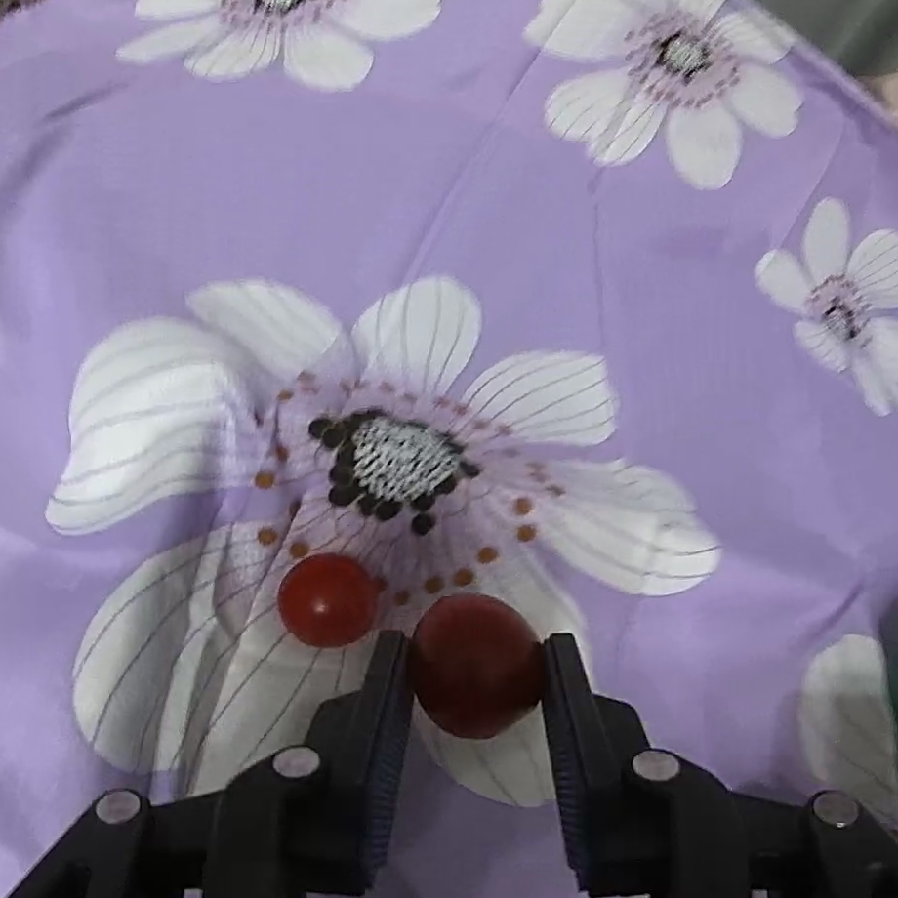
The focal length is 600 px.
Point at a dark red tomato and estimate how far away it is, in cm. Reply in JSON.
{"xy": [473, 666], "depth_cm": 11.2}
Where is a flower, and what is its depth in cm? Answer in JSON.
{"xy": [690, 71], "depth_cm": 37.8}
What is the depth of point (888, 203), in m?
0.434
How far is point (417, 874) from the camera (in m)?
0.139
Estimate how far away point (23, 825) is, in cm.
8.5
